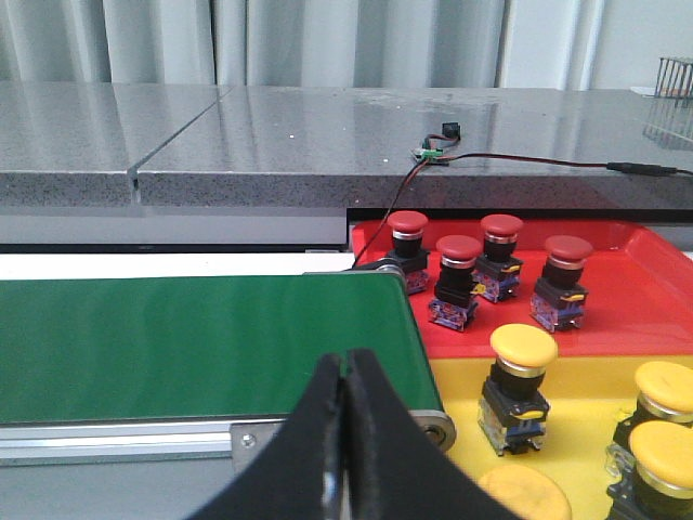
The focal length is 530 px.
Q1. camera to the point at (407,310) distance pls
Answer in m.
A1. roughly 0.368 metres

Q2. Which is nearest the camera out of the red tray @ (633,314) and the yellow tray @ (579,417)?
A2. the yellow tray

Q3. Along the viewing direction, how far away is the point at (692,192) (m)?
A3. roughly 0.568 metres

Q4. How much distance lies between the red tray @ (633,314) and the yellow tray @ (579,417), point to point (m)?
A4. roughly 0.165 metres

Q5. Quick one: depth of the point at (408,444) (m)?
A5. roughly 0.077 metres

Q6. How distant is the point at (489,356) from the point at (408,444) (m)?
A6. roughly 0.319 metres

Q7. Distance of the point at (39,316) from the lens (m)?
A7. roughly 0.353 metres

